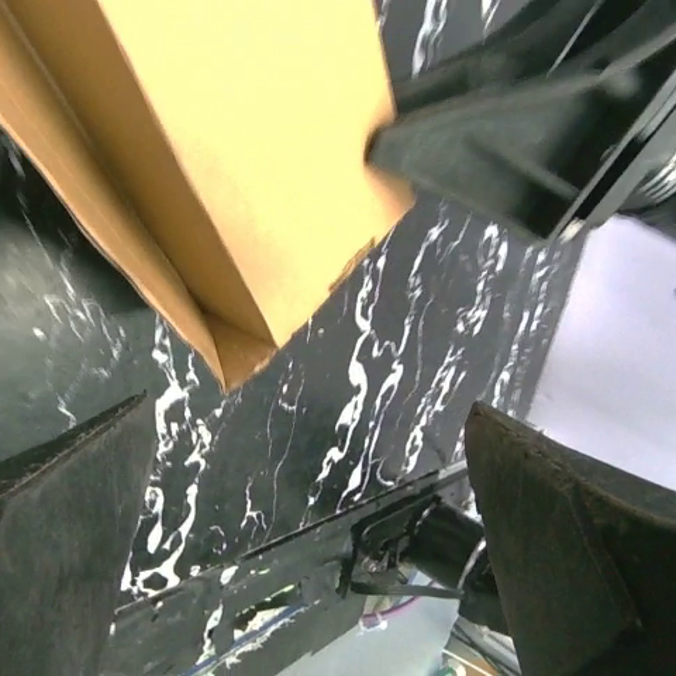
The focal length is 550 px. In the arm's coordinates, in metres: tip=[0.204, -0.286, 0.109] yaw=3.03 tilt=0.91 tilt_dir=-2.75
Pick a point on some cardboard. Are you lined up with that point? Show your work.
Cardboard: pixel (197, 133)
Spot straight below the gripper: (118, 314)
Offset right in the image ≈ 0.004 m
Offset up in the image ≈ 0.068 m
Image right, in the arm's axes = (cos(yaw), sin(yaw)) = (cos(3.03), sin(3.03)) = (-0.994, 0.111)
Image up, in the arm's axes = (-sin(yaw), cos(yaw)) = (-0.111, -0.994)
Move = offset right × image right + offset up × image up = 0.004 × (-0.994, 0.111) + 0.068 × (-0.111, -0.994) = (-0.012, -0.067) m
New position = tip + move = (0.204, -0.286) + (-0.012, -0.067) = (0.192, -0.353) m
Distance to move = √((-0.012)² + (-0.067)²) = 0.068 m
Lined up (within 0.02 m)? 0.068 ≥ 0.02, so no
